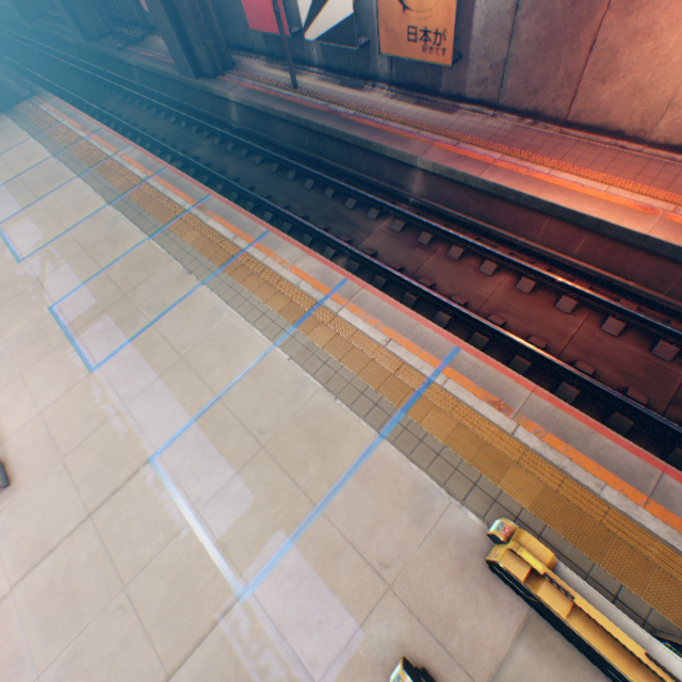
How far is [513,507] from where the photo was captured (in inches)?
204

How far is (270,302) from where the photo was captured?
26.7 feet

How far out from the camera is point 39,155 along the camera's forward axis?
48.1ft

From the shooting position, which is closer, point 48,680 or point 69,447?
point 48,680

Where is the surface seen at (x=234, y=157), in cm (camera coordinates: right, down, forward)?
(-443, -768, 1424)

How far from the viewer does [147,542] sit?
19.0 feet

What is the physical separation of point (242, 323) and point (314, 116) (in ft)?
29.5

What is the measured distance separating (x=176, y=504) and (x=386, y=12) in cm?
1368

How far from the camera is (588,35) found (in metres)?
7.81

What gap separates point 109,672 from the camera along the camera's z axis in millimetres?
4965

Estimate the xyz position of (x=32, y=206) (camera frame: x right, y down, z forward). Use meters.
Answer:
(-11.28, -4.93, 12.47)

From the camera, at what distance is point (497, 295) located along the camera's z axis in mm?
8594

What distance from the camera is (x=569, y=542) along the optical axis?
4.84m

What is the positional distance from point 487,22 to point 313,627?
1374cm

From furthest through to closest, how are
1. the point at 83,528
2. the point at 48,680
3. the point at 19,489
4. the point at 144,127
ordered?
the point at 144,127 > the point at 19,489 > the point at 83,528 > the point at 48,680

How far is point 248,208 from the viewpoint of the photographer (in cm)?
1213

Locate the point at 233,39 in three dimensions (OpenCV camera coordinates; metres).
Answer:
(-5.11, -14.37, 16.28)

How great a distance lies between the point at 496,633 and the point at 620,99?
37.2 feet

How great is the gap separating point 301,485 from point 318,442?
76 centimetres

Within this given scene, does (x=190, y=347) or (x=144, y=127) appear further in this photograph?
(x=144, y=127)

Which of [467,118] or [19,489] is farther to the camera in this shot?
[467,118]

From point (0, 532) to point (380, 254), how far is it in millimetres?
10338

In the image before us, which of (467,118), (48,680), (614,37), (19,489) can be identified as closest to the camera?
(48,680)
